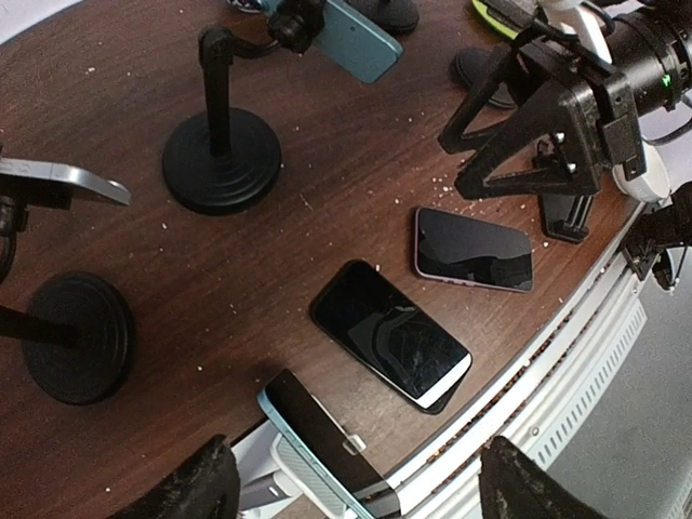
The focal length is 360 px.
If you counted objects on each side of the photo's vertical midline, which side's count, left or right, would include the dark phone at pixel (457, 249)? right
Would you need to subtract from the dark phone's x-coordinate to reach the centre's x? yes
